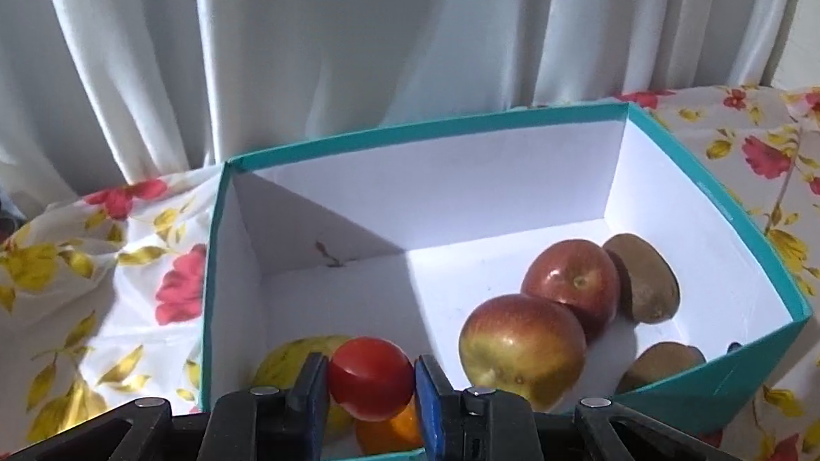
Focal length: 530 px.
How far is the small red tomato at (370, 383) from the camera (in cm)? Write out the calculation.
Real size ≈ 2.3 cm
Edge pixels: (370, 337), (370, 420)
Size in pixels = 420 - 337 = 83 px
Distance from the camera = focal length · real size / size in pixels = 530 · 2.3 / 83 = 14.7 cm
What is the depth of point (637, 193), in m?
0.349
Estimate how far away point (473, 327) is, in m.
0.275
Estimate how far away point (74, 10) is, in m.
0.337
